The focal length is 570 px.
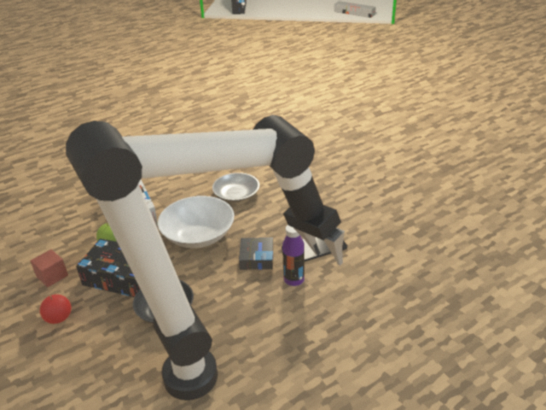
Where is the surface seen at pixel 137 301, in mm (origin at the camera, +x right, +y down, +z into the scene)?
(-281, 200, 1191)

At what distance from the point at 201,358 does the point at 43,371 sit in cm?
33.3

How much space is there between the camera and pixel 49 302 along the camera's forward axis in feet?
3.783

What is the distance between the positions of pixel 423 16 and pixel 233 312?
192.7 cm

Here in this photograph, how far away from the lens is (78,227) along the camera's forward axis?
1.435 metres

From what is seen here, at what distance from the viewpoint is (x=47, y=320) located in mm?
1154

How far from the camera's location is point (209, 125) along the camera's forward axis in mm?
1838

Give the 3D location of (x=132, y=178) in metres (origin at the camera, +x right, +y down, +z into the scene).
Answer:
(-0.179, -0.033, 0.730)

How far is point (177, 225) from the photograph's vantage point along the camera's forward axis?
1.405m

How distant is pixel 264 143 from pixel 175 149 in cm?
15.3

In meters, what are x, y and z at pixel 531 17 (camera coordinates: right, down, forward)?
(1.155, -0.836, 2.533)

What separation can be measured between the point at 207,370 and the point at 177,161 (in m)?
0.437

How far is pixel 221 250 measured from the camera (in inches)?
52.94

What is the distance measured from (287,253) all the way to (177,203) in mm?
367

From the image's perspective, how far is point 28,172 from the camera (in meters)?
1.647

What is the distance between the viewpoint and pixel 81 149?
70.8 cm

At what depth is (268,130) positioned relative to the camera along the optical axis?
2.946ft
